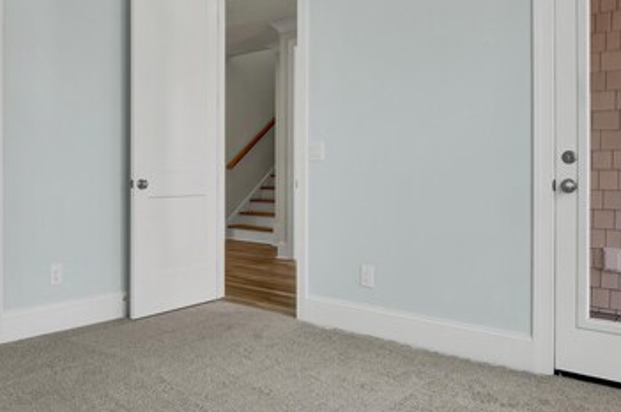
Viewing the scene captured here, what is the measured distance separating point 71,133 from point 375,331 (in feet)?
6.88

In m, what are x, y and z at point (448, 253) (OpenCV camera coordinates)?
(0.68, 0.24, 3.07)

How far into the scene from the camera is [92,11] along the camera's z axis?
3.31 m

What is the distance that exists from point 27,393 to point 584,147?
261 centimetres

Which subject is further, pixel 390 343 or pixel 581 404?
pixel 390 343

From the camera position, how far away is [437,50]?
3049mm

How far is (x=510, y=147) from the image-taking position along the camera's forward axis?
9.42 ft

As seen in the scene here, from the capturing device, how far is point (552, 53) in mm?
2751

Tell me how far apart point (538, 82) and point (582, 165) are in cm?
42

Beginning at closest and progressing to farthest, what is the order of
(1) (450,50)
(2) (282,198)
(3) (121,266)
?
(1) (450,50), (3) (121,266), (2) (282,198)

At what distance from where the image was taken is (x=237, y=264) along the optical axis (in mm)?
5790

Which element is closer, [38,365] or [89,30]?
[38,365]

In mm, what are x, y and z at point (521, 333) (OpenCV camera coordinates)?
(961, 587, 2874)

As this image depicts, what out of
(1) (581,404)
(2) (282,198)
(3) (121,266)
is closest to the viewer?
(1) (581,404)

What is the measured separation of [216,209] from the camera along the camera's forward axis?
407 centimetres

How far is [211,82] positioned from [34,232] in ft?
5.29

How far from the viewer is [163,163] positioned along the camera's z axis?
144 inches

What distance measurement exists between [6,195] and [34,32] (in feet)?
3.06

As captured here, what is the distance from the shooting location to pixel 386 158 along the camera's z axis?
10.7 feet

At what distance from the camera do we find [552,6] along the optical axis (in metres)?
2.74

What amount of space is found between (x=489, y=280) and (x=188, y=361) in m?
1.51

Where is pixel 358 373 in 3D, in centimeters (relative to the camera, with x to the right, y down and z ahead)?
(20, 76, 269)
